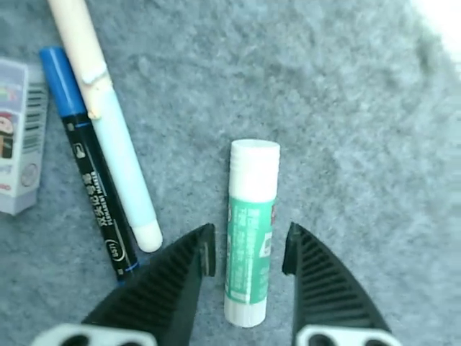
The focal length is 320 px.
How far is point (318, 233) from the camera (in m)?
0.15
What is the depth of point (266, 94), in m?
0.14
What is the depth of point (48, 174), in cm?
14.4
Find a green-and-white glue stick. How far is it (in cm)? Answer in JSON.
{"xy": [252, 231], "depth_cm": 13.3}
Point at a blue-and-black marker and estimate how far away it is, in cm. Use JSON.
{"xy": [90, 180], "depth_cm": 13.4}
